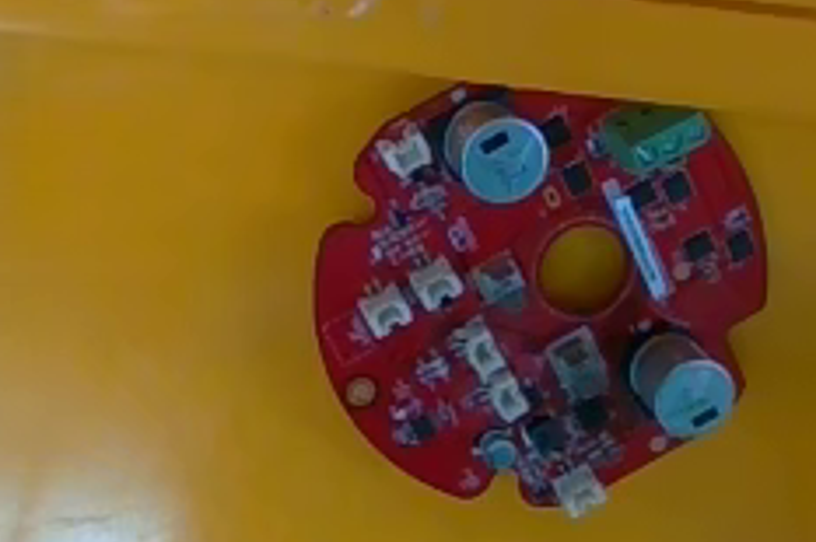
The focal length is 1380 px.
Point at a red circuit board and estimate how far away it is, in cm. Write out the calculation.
Pixel: (702, 232)
Edge pixels: (316, 276), (744, 318)
Span in pixels = √((744 - 316)² + (318 - 276)²) = 430 px
Actual span ≈ 8.9 cm
Distance = focal length × actual span / span in pixels = 1380 × 8.9 / 430 = 28.6 cm
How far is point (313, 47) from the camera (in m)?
0.199
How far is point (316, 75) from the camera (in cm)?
26.6
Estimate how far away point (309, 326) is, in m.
0.281
